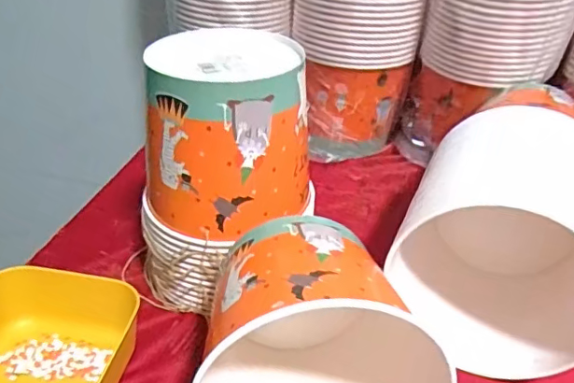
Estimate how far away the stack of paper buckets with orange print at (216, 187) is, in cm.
48.4
